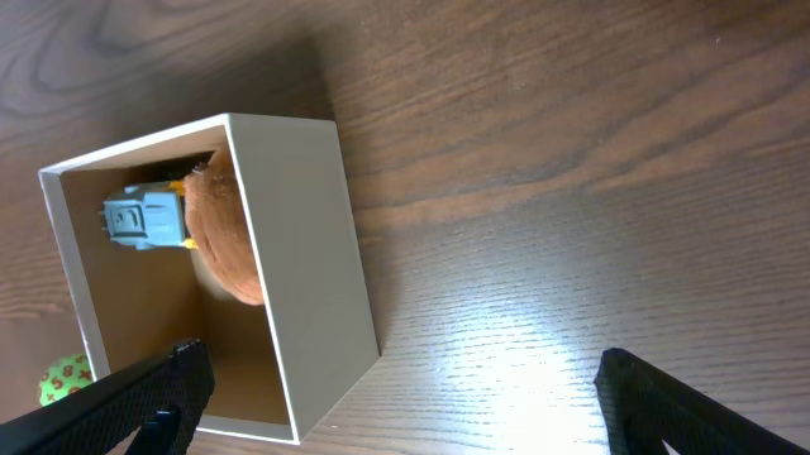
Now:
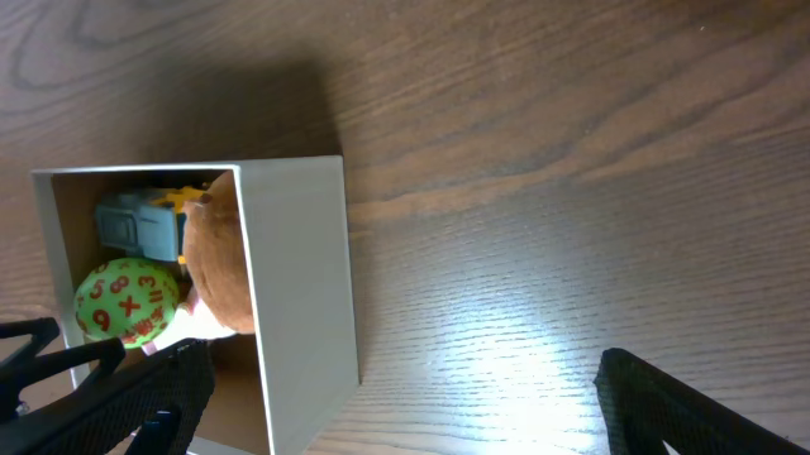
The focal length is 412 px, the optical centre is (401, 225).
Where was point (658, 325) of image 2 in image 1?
[670, 336]
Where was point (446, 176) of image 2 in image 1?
[458, 183]
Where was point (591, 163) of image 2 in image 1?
[604, 173]
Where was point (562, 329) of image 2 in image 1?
[573, 338]
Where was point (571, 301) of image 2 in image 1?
[582, 310]
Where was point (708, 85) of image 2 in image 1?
[723, 96]
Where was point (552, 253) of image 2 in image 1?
[563, 262]
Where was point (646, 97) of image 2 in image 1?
[660, 108]
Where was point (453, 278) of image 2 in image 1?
[464, 285]
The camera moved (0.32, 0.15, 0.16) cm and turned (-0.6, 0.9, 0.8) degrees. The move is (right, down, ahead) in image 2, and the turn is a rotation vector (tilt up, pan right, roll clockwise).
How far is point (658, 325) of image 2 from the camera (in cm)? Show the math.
Same point in image 1: (670, 336)
Lens distortion: small
Corrected for the turn = (670, 336) rotated by (0.6, -0.9, -0.8) degrees = (662, 327)
Parallax in x = 662 − 658 = 4 px, too small to triangulate
Depth by eye ≈ 23.7 cm
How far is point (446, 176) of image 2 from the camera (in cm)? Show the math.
Same point in image 1: (458, 183)
Lens distortion: small
Corrected for the turn = (458, 183) rotated by (0.6, -0.9, -0.8) degrees = (451, 178)
Parallax in x = 451 − 446 = 5 px, too small to triangulate
Depth by eye ≈ 27.0 cm
